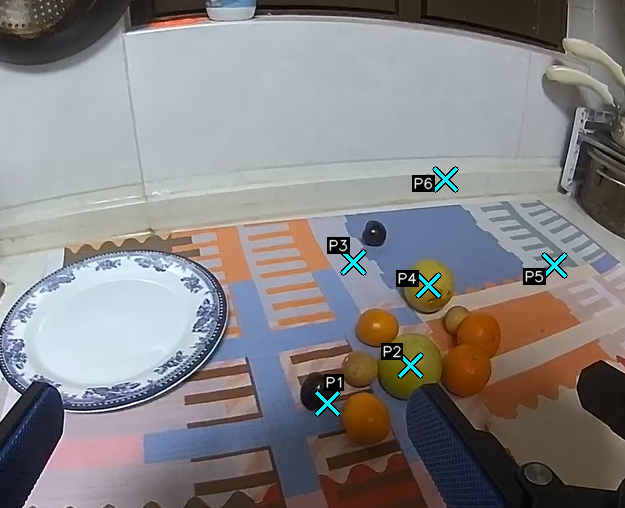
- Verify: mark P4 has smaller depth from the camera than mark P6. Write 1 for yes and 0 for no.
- 1
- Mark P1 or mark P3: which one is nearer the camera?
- mark P1
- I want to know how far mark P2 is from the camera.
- 0.288 m
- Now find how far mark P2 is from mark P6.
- 0.387 m
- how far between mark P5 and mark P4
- 0.235 m
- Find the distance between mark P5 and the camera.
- 0.477 m
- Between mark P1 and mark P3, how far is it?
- 0.200 m
